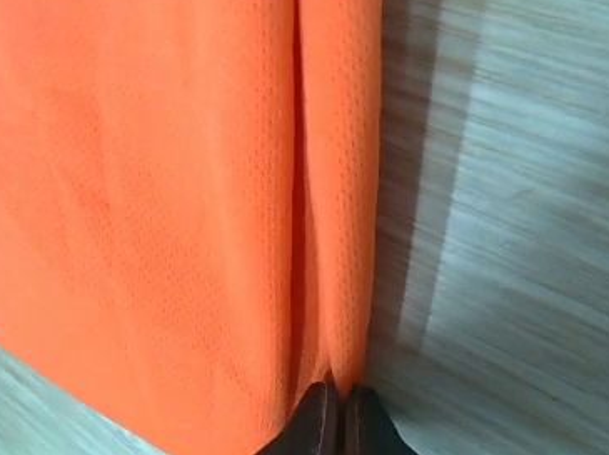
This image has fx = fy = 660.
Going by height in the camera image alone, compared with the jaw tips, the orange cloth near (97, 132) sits higher.
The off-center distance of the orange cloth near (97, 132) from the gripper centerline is 6.3 centimetres left.
